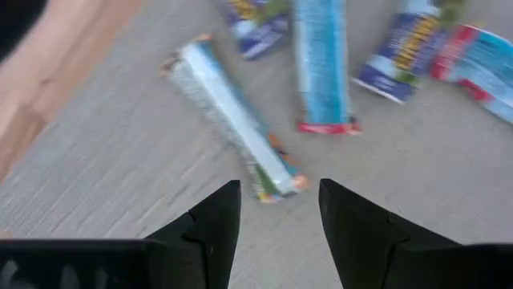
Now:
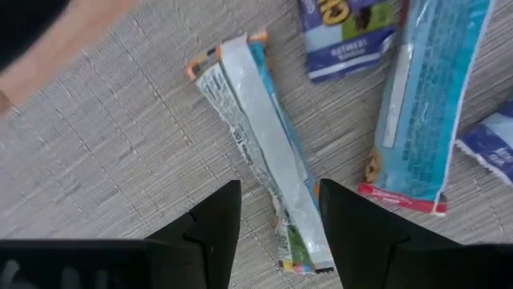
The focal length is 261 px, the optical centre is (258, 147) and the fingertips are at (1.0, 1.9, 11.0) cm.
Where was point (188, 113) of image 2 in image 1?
[169, 99]
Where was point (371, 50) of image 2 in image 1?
[277, 31]
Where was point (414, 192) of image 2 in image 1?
[332, 119]
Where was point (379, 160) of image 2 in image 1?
[304, 103]
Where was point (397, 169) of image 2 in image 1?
[316, 107]
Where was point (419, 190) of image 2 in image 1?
[335, 117]
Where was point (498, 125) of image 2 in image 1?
[379, 63]
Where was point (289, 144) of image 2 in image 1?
[243, 107]
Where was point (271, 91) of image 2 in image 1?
[221, 72]
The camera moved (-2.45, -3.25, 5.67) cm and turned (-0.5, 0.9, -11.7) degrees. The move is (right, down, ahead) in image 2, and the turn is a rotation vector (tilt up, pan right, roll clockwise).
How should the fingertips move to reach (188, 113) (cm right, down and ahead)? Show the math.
Same point in image 1: (169, 99)
Lens distortion: small
Without the rotation = (169, 99) rotated by (0.5, -0.9, 11.7) degrees = (176, 79)
Disparity in y = 79 - 113 = -34 px
Pixels from centre = 79 - 147 = -68 px
Depth = (focal length × move down - pixels from centre × move ahead) / disparity = (261 × (-3.25) - (-68) × 5.67) / (-34) = (-848.25 - (-385.56)) / (-34) = -462.69 / (-34) = 13.6 cm
Right of the camera = (x - centre x) × depth / focal length = (188 - 258) × 13.6 / 261 = -3.6 cm
Down from the camera = (y - centre y) × depth / focal length = (113 - 147) × 13.6 / 261 = -1.8 cm
Offset = (right, down, depth) - fingertips = (-3.6, -1.8, 13.6) - (1.0, 1.9, 11.0) = (-4.6, -3.7, 2.6) cm
Would the fingertips close on that exact spot? no
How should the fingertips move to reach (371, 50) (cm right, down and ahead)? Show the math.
Same point in image 1: (277, 31)
Lens distortion: small
Without the rotation = (277, 31) rotated by (0.5, -0.9, 11.7) degrees = (296, 34)
Disparity in x = 296 - 371 = -75 px
Pixels from centre = 296 - 258 = 38 px
Depth = (focal length × move right - pixels from centre × move ahead) / disparity = (261 × (-2.45) - 38 × 5.67) / (-75) = (-639.45 - 215.46) / (-75) = -854.91 / (-75) = 11.4 cm
Right of the camera = (x - centre x) × depth / focal length = (371 - 258) × 11.4 / 261 = 4.9 cm
Down from the camera = (y - centre y) × depth / focal length = (50 - 147) × 11.4 / 261 = -4.2 cm
Offset = (right, down, depth) - fingertips = (4.9, -4.2, 11.4) - (1.0, 1.9, 11.0) = (3.9, -6.1, 0.4) cm
Would the fingertips close on that exact spot? no
